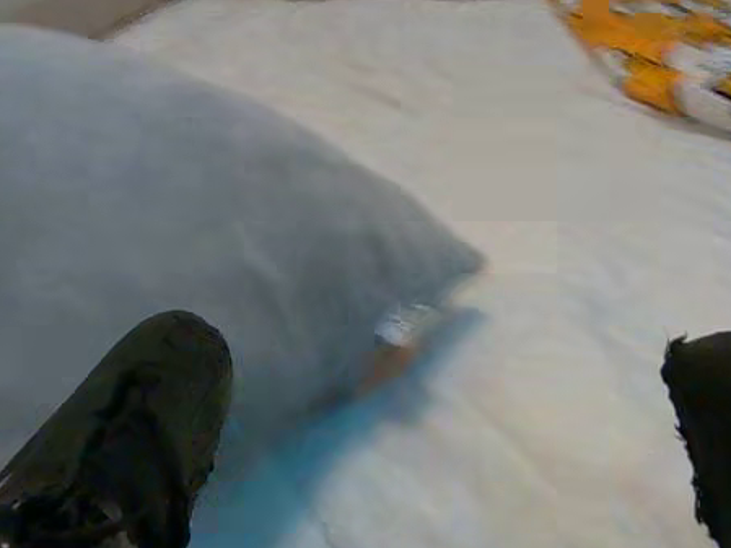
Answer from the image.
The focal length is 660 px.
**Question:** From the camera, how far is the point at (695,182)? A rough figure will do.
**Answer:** 57 centimetres

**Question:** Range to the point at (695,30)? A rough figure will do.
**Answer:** 92 centimetres

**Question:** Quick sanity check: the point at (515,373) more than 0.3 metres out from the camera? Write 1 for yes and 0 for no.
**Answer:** 1

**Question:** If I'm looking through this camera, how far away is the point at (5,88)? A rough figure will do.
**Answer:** 34 centimetres

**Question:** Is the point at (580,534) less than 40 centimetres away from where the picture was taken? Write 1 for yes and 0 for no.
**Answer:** 1

